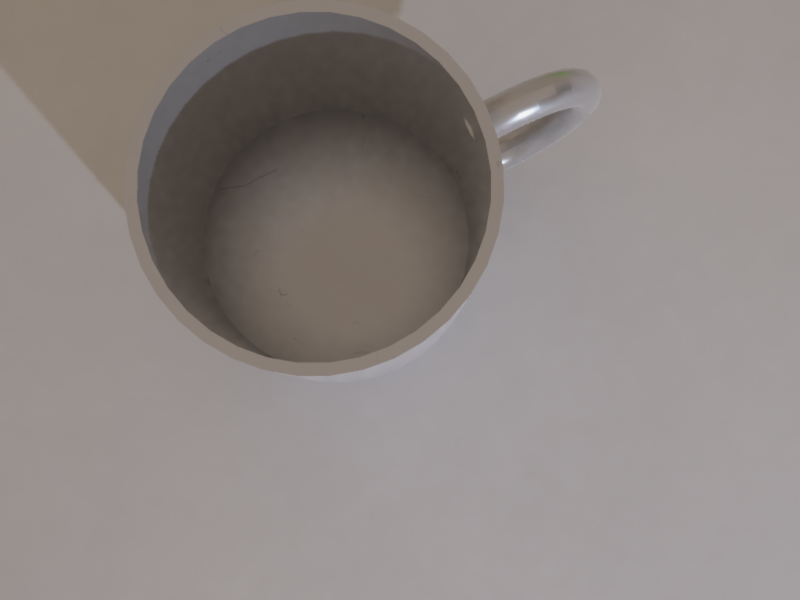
The spot at pixel x=341, y=364 vs the spot at pixel x=351, y=222, which is nearer the lens?
Answer: The spot at pixel x=341, y=364
The spot at pixel x=452, y=267 vs the spot at pixel x=467, y=278: how much deeper into the scene is the first? No need to be exact.
Answer: Roughly 4 inches
how far away is the spot at pixel x=341, y=364 from the spot at pixel x=245, y=242
No need to be exact.
Answer: Roughly 5 inches
